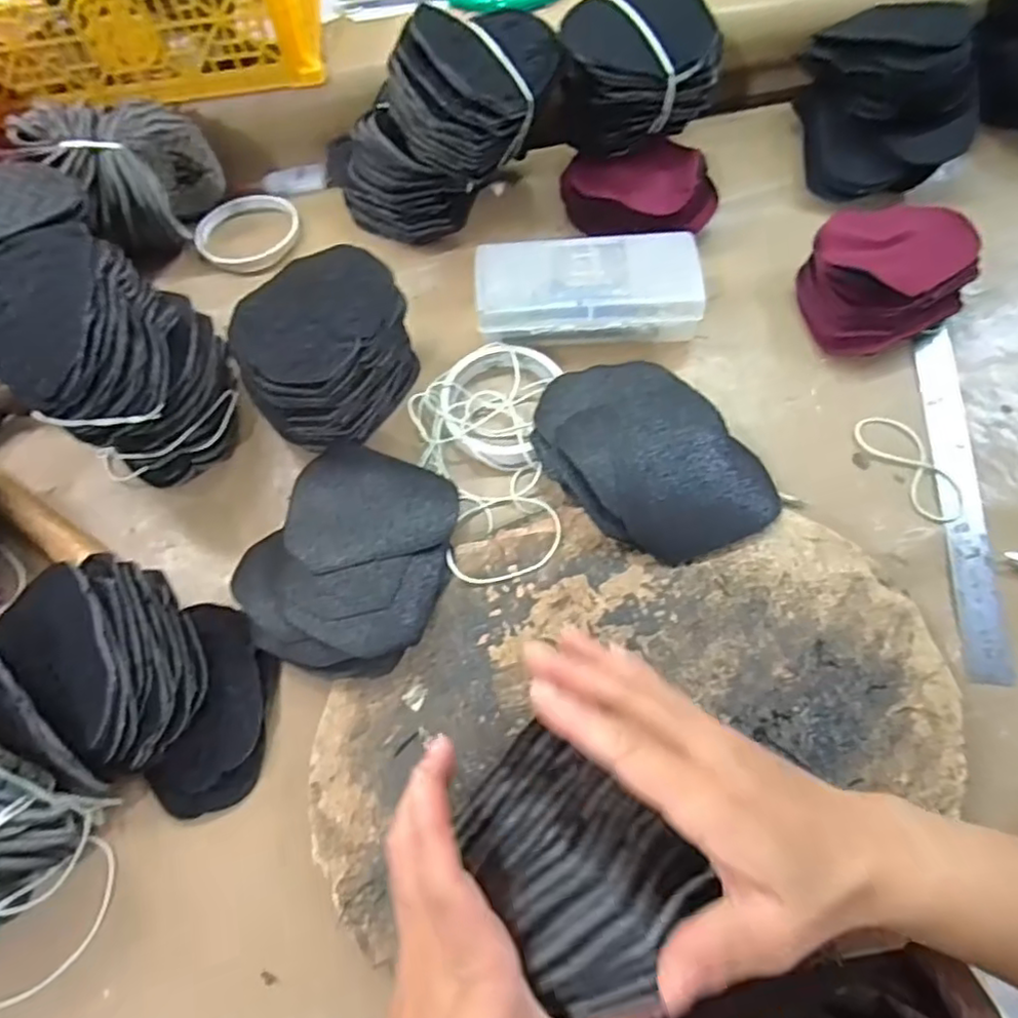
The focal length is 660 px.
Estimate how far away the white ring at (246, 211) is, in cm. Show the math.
Edges: (193, 234), (300, 234)
Actual size ≈ 9.1 cm
Apparent size = 300 − 193 = 107 px
Depth = focal length × actual size / apparent size = 660 × 9.1 / 107 = 56.1 cm
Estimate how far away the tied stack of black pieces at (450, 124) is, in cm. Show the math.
Edges: (506, 10), (392, 241)
Actual size ≈ 19.6 cm
Apparent size = √((506 − 392)² + (241 − 10)²) = 258 px
Depth = focal length × actual size / apparent size = 660 × 19.6 / 258 = 50.1 cm
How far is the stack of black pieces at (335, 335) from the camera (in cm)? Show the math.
Edges: (289, 263), (367, 439)
Actual size ≈ 13.2 cm
Apparent size = √((367 − 289)² + (439 − 263)²) = 193 px
Depth = focal length × actual size / apparent size = 660 × 13.2 / 193 = 45.1 cm
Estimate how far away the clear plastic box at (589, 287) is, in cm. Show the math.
Edges: (474, 292), (705, 286)
Actual size ≈ 17.6 cm
Apparent size = √((705 − 474)² + (292 − 286)²) = 231 px
Depth = focal length × actual size / apparent size = 660 × 17.6 / 231 = 50.3 cm
